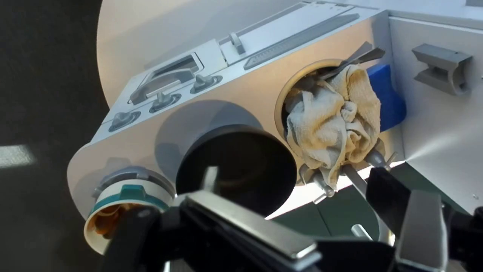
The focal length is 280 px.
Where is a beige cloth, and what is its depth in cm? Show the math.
Position in the image: (334, 115)
Edges: (301, 157), (370, 83)
Span in pixels = √((370 − 301)² + (157 − 83)²) = 101 px
True span ≈ 15.5 cm
Depth = focal length × true span / span in pixels = 280 × 15.5 / 101 = 43.0 cm
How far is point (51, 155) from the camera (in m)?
1.689
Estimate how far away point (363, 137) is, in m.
0.443
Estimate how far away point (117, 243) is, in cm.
8.3
